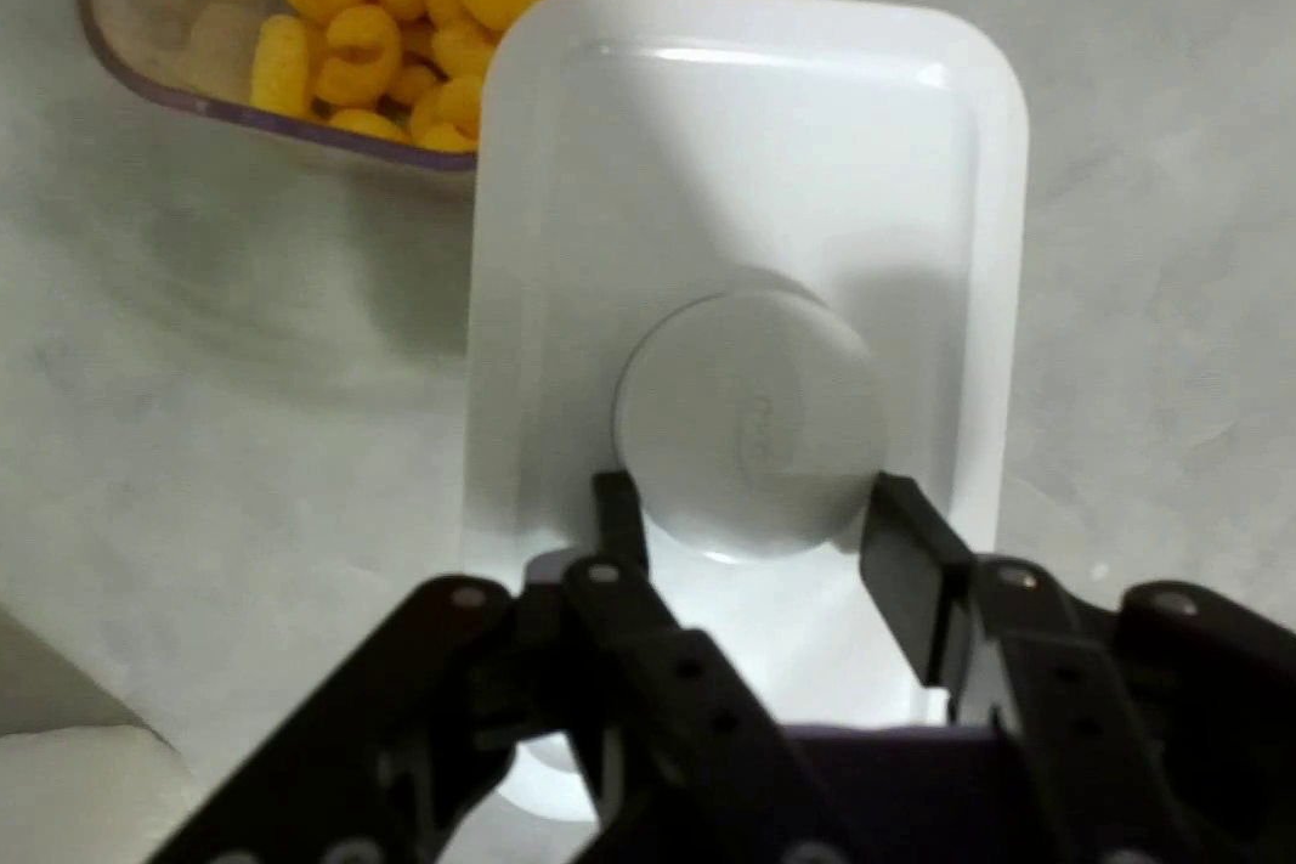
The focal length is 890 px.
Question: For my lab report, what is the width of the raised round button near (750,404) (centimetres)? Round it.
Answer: ~5 centimetres

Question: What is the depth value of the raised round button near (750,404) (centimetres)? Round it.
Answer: ~17 centimetres

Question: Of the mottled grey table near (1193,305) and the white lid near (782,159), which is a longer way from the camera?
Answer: The mottled grey table

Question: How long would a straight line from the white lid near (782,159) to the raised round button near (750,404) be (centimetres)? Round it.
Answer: ~5 centimetres

